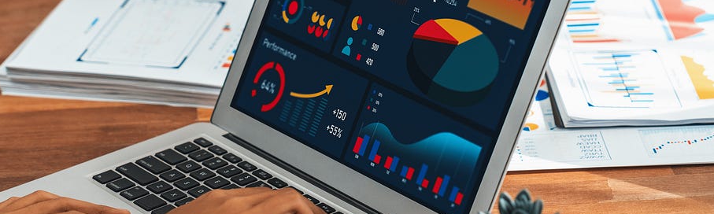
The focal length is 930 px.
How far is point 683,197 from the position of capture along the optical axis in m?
0.88

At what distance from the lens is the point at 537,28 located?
0.72 metres

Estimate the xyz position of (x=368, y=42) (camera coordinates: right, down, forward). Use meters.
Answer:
(0.01, -0.06, 0.81)

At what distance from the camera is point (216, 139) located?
906 millimetres

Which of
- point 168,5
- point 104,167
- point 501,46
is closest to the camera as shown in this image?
point 501,46

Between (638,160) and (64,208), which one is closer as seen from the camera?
(64,208)

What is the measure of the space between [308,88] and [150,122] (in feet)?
0.77

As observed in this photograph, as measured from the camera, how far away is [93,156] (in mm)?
937

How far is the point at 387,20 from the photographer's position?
0.80m

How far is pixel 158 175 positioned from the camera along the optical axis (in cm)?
85

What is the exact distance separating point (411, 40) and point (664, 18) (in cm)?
47

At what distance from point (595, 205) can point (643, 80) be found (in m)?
0.21

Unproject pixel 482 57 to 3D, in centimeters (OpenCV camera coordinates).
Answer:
(10, -4, 75)

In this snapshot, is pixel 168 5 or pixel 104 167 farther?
pixel 168 5

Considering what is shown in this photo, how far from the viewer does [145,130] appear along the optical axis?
0.98 metres

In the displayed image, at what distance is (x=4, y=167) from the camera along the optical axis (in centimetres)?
92

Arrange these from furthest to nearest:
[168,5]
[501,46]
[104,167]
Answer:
[168,5] > [104,167] > [501,46]

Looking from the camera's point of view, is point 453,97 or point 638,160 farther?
point 638,160

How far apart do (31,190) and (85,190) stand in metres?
0.06

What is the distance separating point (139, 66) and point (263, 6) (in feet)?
0.74

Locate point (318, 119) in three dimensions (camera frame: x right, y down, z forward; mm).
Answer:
(-35, 12, 839)

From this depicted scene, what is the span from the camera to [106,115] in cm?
101

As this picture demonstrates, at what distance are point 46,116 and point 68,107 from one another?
0.03 meters
